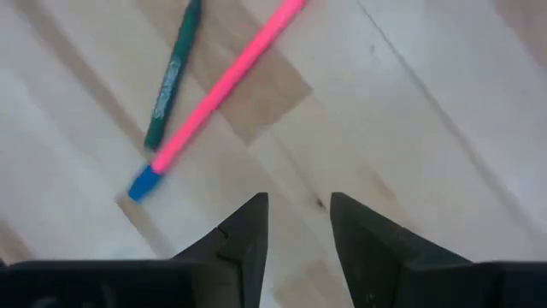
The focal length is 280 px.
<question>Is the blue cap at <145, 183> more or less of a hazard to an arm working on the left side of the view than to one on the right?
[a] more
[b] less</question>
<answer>[a] more</answer>
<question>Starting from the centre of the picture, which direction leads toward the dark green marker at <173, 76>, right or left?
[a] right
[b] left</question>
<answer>[b] left</answer>
